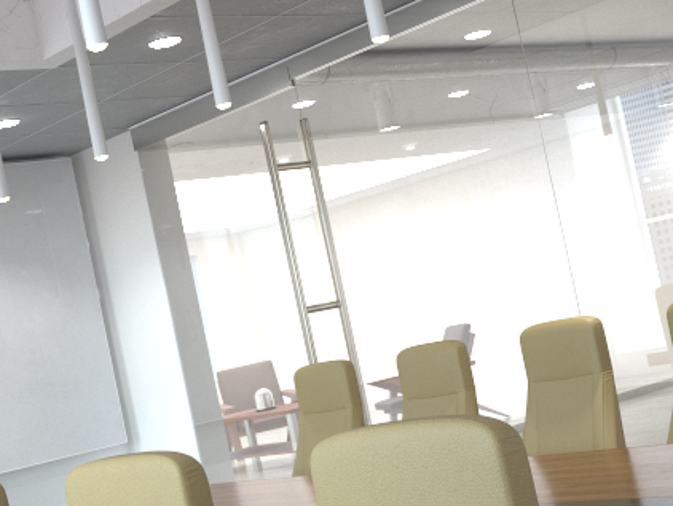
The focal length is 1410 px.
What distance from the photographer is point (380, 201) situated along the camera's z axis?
9559 millimetres

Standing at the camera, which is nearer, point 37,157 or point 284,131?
point 284,131

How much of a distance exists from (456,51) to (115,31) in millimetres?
2188

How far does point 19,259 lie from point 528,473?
975 cm

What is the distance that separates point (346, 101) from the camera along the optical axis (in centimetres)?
968

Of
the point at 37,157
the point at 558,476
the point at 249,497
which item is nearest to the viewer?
the point at 558,476

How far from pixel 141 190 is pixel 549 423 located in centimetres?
589

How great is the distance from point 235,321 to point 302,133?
167 centimetres

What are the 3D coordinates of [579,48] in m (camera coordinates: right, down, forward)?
(1.39, -1.17, 8.28)

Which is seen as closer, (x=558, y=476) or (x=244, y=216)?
(x=558, y=476)

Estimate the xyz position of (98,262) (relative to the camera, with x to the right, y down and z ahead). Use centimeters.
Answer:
(-206, 8, 1212)

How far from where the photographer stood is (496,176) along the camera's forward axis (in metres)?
8.82

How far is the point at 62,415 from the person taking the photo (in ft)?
37.7

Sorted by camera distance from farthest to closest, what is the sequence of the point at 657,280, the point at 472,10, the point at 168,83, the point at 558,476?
the point at 168,83
the point at 472,10
the point at 657,280
the point at 558,476

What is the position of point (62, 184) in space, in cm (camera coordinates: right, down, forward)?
(-232, -58, 1188)

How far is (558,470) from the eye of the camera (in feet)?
17.2

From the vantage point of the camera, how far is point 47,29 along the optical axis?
27.4 ft

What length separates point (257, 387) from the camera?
1072 cm

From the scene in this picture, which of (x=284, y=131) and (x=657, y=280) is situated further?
(x=284, y=131)

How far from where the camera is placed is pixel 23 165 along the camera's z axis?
11650 millimetres

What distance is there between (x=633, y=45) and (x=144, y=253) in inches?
196

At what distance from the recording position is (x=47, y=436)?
1134 centimetres

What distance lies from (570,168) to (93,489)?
5.89 m
